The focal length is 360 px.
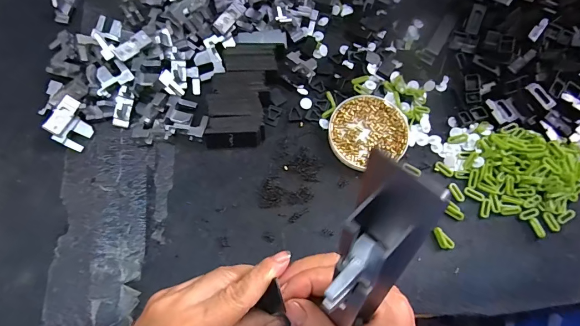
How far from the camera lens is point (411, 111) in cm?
35.9

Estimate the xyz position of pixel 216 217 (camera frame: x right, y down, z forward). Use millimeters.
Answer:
(-66, 49, 322)

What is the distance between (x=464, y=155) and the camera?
34.8cm

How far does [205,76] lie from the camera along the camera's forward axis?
0.364 m

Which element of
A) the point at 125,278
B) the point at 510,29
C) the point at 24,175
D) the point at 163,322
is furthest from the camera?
the point at 510,29

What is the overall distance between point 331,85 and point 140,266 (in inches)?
9.71

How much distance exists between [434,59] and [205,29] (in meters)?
0.237

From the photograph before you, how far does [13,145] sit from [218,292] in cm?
27.4

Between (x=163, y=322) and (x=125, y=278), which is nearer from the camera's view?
(x=163, y=322)

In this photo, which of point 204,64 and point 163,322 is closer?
point 163,322

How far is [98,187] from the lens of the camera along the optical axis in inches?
12.98

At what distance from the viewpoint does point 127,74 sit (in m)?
0.342

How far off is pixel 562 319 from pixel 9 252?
1.745 ft

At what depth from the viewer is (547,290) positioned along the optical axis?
0.314m

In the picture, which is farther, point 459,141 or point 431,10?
point 431,10

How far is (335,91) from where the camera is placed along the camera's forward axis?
36.6cm

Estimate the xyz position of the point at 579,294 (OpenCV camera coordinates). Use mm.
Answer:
(253, 115, 313)

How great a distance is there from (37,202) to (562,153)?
0.488 m

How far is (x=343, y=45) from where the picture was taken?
390 mm

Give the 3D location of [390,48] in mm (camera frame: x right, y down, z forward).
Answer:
(107, -122, 382)

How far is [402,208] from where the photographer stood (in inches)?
13.23

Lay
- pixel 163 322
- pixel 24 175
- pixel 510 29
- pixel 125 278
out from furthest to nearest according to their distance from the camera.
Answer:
pixel 510 29 > pixel 24 175 > pixel 125 278 > pixel 163 322

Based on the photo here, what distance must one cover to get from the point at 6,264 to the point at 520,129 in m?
0.488
